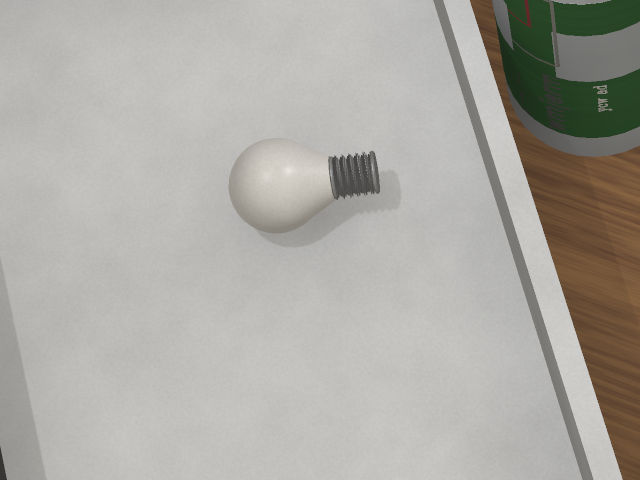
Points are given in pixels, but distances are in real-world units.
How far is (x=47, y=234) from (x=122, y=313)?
1.50 inches

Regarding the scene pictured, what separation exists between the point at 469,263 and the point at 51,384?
136 mm

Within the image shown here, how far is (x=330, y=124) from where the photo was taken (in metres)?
0.665

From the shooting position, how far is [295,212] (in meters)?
0.634

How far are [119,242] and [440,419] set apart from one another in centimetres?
11.9

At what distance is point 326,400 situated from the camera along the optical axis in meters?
0.633

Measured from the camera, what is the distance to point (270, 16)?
2.237ft

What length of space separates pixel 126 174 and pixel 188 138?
0.023 meters

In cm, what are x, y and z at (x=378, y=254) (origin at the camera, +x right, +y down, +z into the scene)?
(1.8, 0.5, 64.7)

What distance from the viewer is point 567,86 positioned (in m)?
0.604

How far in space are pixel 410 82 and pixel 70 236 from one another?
12.0cm

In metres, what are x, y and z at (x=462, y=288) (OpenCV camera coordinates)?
(0.044, 0.015, 0.639)

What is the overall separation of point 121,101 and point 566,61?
16.3 cm

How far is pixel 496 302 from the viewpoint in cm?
63.5

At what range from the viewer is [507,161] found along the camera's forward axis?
0.573 metres

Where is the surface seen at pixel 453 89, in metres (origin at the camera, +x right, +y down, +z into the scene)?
(0.043, -0.048, 0.663)

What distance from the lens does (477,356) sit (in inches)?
24.81

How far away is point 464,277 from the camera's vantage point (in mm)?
640
